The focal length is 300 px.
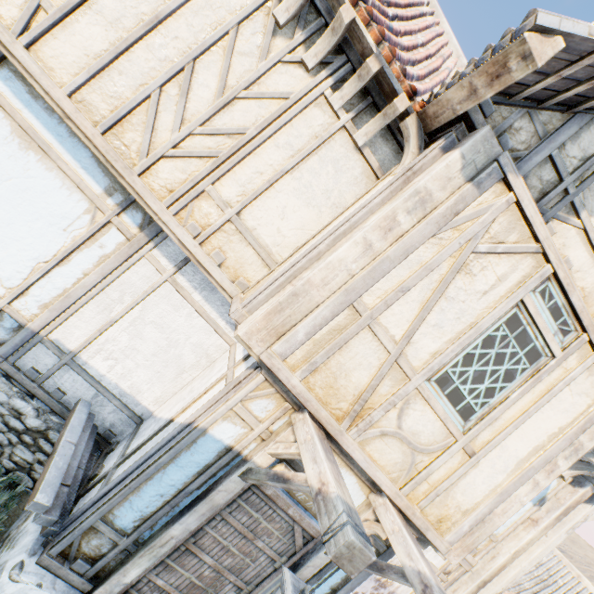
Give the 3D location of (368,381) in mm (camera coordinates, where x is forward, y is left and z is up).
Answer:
(3008, -719, -860)

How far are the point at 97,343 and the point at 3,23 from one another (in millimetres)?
3560

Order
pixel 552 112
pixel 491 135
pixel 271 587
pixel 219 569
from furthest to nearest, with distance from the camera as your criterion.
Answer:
pixel 219 569 > pixel 552 112 > pixel 491 135 > pixel 271 587

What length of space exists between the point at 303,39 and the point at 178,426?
14.7ft

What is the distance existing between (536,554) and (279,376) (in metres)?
7.17

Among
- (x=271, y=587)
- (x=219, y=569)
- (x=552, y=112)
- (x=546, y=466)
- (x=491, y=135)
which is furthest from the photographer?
(x=546, y=466)

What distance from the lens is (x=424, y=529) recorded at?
3.43m

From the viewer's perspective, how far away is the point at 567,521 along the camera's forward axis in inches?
232

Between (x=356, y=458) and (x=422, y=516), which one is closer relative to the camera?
(x=356, y=458)

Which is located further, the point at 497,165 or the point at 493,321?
the point at 493,321

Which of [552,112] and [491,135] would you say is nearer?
[491,135]

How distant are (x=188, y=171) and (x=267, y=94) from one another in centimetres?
126

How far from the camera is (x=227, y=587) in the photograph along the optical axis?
334 cm

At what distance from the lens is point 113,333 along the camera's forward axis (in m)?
4.17

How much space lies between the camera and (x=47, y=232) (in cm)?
381

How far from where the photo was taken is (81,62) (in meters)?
3.07

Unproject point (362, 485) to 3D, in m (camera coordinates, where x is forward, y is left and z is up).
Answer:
(3.47, -0.77, -2.21)

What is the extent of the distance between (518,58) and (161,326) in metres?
4.65

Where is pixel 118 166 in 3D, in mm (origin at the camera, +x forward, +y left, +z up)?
(3252, 1956, 1428)

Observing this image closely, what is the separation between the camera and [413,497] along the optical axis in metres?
3.38

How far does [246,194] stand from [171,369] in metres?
2.76

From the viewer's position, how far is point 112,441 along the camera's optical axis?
4.45 metres

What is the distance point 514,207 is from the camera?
2936mm
